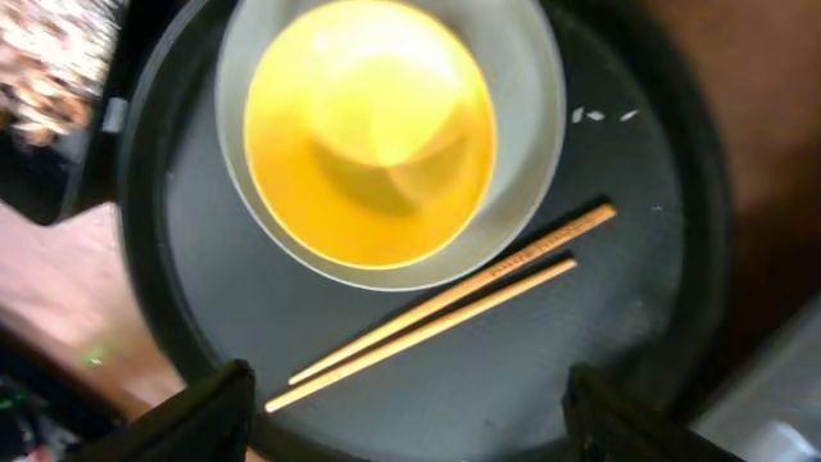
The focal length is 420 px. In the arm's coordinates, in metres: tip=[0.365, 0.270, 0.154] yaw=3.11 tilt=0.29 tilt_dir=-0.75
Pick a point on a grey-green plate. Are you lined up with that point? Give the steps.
Grey-green plate: at (533, 77)
Spot straight below the gripper: (465, 231)
Error right in the picture ≈ 0.030 m
Error up in the picture ≈ 0.080 m
Picture right, in the arm's axes = (cos(yaw), sin(yaw)) = (cos(3.11), sin(3.11)) = (-1.000, 0.032)
Picture up, in the arm's axes = (-sin(yaw), cos(yaw)) = (-0.032, -1.000)
Move = error right · picture right + error up · picture up = 0.030 · (-1.000, 0.032) + 0.080 · (-0.032, -1.000) = (-0.033, -0.079) m
Target = tip + move = (0.365, 0.270) + (-0.033, -0.079) = (0.332, 0.191) m
Distance to move = √((-0.033)² + (-0.079)²) = 0.086 m
Lined up (within 0.02 m)? 0.086 ≥ 0.02, so no
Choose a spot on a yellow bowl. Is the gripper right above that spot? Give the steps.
Yellow bowl: at (372, 135)
Spot straight below the gripper: (465, 231)
Error right in the picture ≈ -0.054 m
Error up in the picture ≈ 0.052 m
Picture right, in the arm's axes = (cos(yaw), sin(yaw)) = (cos(3.11), sin(3.11)) = (-1.000, 0.032)
Picture up, in the arm's axes = (-sin(yaw), cos(yaw)) = (-0.032, -1.000)
Move = error right · picture right + error up · picture up = -0.054 · (-1.000, 0.032) + 0.052 · (-0.032, -1.000) = (0.052, -0.054) m
Target = tip + move = (0.365, 0.270) + (0.052, -0.054) = (0.417, 0.216) m
Distance to move = √(0.052² + (-0.054)²) = 0.075 m
Lined up (within 0.02 m)? 0.075 ≥ 0.02, so no
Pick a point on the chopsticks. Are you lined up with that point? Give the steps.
Chopsticks: at (439, 326)
Spot straight below the gripper: (465, 231)
Error right in the picture ≈ -0.014 m
Error up in the picture ≈ -0.063 m
Picture right, in the arm's axes = (cos(yaw), sin(yaw)) = (cos(3.11), sin(3.11)) = (-1.000, 0.032)
Picture up, in the arm's axes = (-sin(yaw), cos(yaw)) = (-0.032, -1.000)
Move = error right · picture right + error up · picture up = -0.014 · (-1.000, 0.032) + (-0.063) · (-0.032, -1.000) = (0.016, 0.063) m
Target = tip + move = (0.365, 0.270) + (0.016, 0.063) = (0.381, 0.333) m
Distance to move = √(0.016² + 0.063²) = 0.065 m
Lined up (within 0.02 m)? 0.065 ≥ 0.02, so no
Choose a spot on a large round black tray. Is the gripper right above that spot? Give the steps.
Large round black tray: at (616, 347)
Spot straight below the gripper: (465, 231)
Error right in the picture ≈ 0.089 m
Error up in the picture ≈ -0.065 m
Picture right, in the arm's axes = (cos(yaw), sin(yaw)) = (cos(3.11), sin(3.11)) = (-1.000, 0.032)
Picture up, in the arm's axes = (-sin(yaw), cos(yaw)) = (-0.032, -1.000)
Move = error right · picture right + error up · picture up = 0.089 · (-1.000, 0.032) + (-0.065) · (-0.032, -1.000) = (-0.087, 0.068) m
Target = tip + move = (0.365, 0.270) + (-0.087, 0.068) = (0.278, 0.338) m
Distance to move = √((-0.087)² + 0.068²) = 0.110 m
Lined up (within 0.02 m)? 0.110 ≥ 0.02, so no
